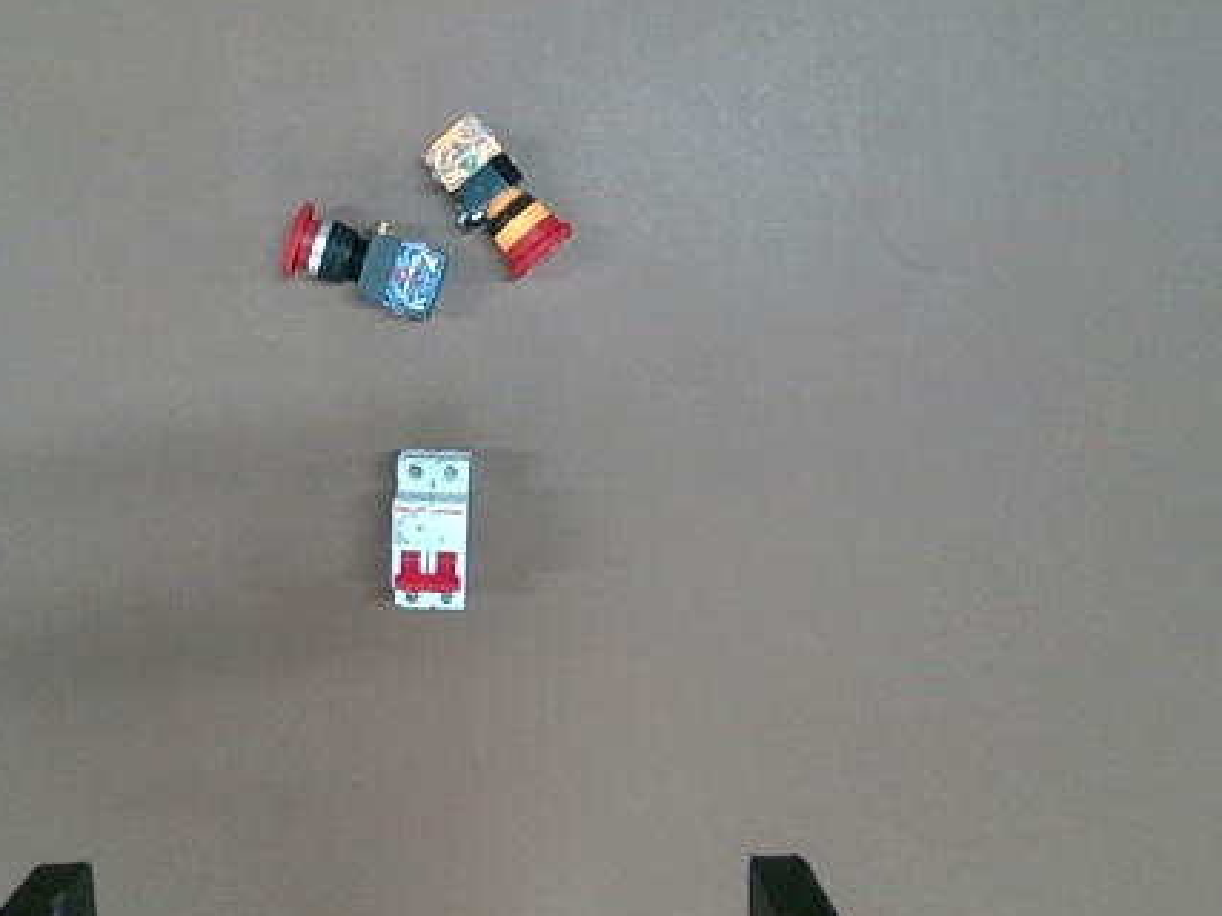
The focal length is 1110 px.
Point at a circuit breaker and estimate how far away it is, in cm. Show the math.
Location: (433, 530)
Edge pixels: (427, 607), (432, 453)
Size in the image = √((432 − 427)² + (607 − 453)²) = 154 px
Physical size ≈ 7.6 cm
Depth = focal length × physical size / size in the image = 1110 × 7.6 / 154 = 54.8 cm
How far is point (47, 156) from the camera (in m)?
0.557
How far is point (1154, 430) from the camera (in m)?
0.583
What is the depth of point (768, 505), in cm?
59.0
